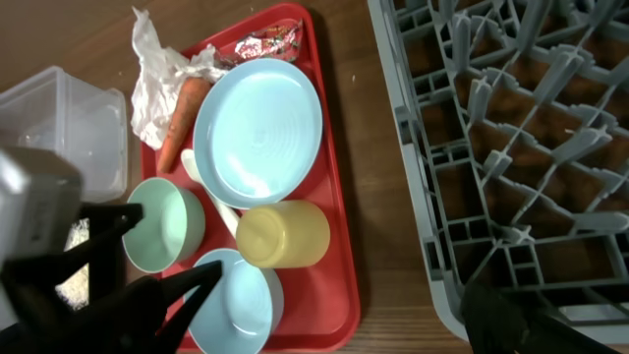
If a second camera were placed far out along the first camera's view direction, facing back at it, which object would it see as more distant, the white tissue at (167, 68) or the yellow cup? The yellow cup.
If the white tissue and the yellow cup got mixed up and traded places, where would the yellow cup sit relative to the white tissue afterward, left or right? Left.
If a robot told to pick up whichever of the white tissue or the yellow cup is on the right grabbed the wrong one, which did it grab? The white tissue.
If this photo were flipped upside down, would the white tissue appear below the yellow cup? Yes.
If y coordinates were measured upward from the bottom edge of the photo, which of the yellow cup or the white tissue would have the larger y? The white tissue.
